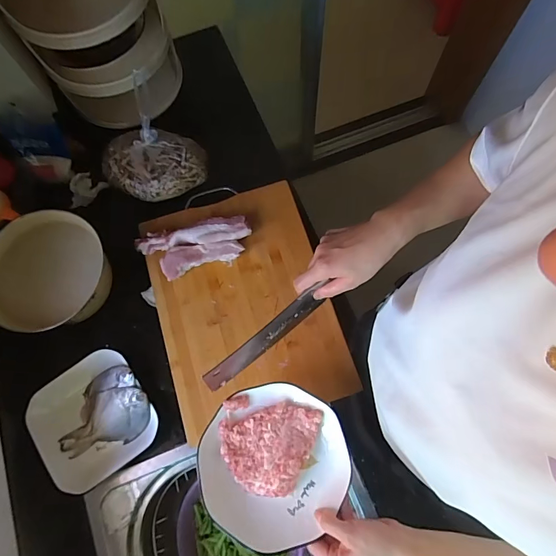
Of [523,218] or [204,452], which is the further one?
[204,452]

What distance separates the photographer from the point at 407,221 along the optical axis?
0.44 m

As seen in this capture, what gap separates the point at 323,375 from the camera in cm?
63.1

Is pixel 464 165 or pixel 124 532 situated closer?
pixel 464 165

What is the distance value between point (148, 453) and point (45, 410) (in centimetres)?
17.7

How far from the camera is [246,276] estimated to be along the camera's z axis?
67.8cm

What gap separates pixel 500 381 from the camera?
0.961 feet

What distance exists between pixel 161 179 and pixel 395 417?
558 millimetres

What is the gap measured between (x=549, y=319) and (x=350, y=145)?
1.71 meters

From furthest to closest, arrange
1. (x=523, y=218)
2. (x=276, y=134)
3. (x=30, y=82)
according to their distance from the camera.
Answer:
1. (x=276, y=134)
2. (x=30, y=82)
3. (x=523, y=218)

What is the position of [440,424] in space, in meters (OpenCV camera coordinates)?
(0.151, 0.136, 0.358)

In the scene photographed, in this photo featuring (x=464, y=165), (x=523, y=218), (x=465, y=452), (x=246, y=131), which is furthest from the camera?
(x=246, y=131)

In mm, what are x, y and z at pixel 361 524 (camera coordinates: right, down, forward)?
(96, 286, 447)

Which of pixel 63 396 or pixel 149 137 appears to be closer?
pixel 63 396

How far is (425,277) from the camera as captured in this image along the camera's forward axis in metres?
0.38

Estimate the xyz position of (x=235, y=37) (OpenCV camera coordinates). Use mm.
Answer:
(-109, -616, 988)

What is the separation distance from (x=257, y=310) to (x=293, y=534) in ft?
1.06

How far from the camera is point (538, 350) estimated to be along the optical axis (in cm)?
26.4

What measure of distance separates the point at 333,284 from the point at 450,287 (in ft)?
0.53

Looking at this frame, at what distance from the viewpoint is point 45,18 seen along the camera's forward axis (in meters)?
0.61

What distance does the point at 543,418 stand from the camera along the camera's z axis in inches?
10.27

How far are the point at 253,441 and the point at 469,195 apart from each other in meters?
0.41

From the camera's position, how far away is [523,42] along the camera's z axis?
4.309 ft
